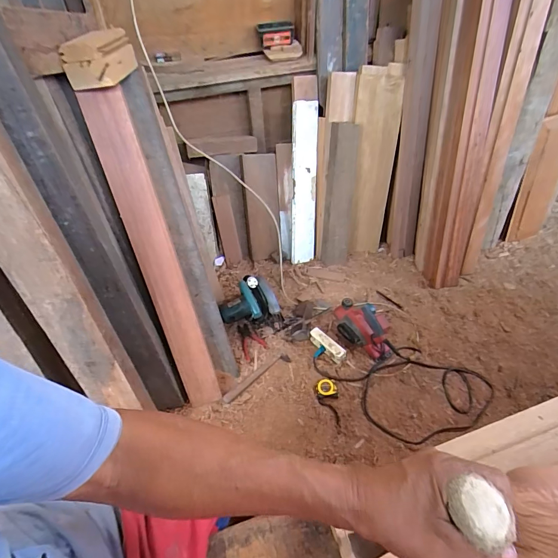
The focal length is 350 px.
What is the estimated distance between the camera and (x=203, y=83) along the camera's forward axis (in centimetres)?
129.9

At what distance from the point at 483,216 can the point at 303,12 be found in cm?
115.9

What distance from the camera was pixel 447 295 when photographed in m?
1.51

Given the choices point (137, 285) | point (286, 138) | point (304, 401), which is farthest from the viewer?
point (286, 138)

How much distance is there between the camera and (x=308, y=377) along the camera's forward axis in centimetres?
124.0

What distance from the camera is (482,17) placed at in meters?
1.27

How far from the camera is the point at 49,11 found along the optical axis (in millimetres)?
712

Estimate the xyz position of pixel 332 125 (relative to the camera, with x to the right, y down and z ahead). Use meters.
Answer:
(0.220, -0.630, 1.449)

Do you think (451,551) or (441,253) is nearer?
(451,551)

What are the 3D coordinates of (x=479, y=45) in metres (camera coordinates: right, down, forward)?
(0.748, -0.871, 1.315)

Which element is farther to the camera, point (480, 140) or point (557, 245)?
point (557, 245)

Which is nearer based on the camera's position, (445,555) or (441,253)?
(445,555)

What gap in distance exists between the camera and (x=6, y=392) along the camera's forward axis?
0.23 metres

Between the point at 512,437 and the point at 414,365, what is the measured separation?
0.81m

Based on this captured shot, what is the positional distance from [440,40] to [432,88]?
169mm

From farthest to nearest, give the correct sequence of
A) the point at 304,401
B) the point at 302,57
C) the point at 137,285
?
the point at 302,57, the point at 304,401, the point at 137,285

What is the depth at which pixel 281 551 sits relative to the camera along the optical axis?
1.535ft

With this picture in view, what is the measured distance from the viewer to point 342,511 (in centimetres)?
29.0

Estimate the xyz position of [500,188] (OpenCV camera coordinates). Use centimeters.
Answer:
(94.9, -38.8, 151.1)

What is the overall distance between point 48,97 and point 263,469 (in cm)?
83.5

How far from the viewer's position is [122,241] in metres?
0.98

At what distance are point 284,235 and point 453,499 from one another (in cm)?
148.1

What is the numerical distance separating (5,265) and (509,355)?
1.57 metres
